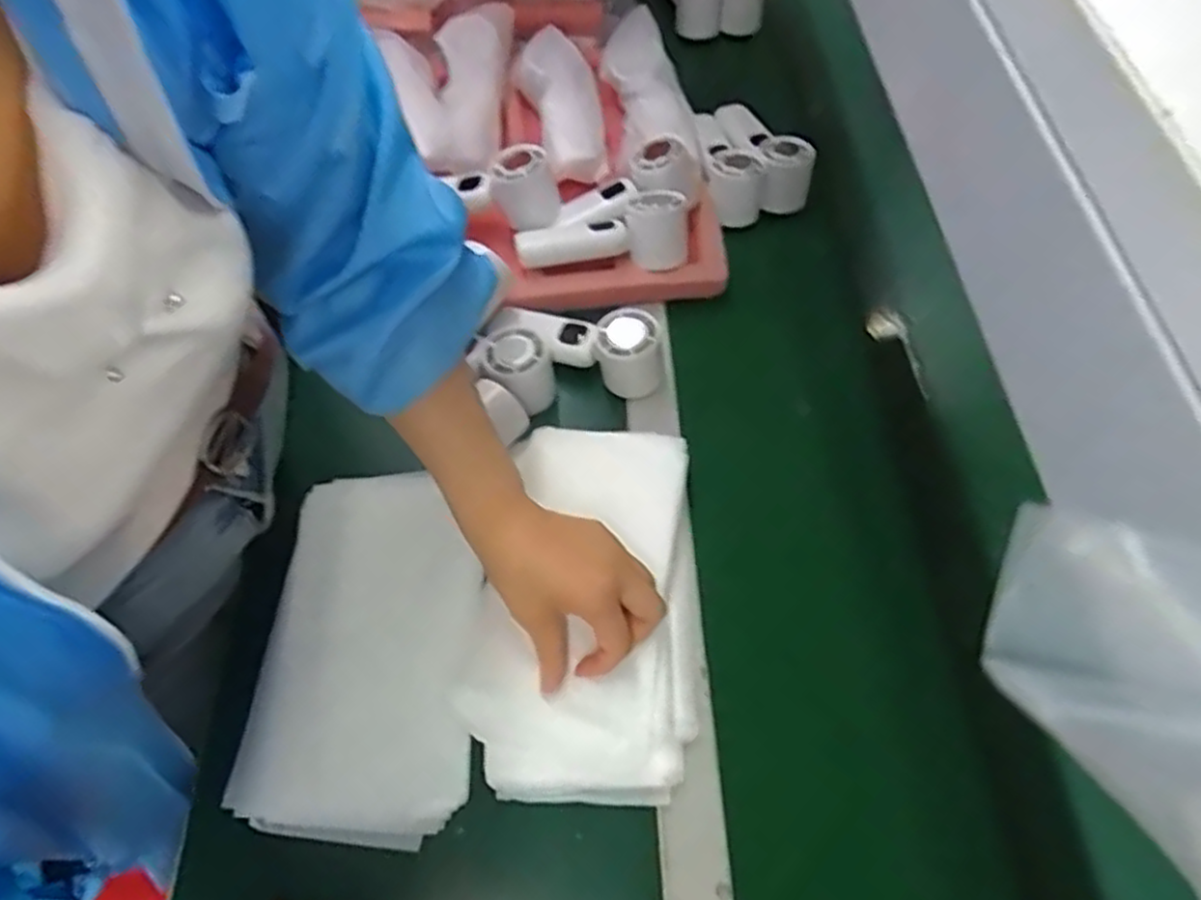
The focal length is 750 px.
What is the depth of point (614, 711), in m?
0.522
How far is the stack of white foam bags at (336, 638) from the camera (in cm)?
53.0
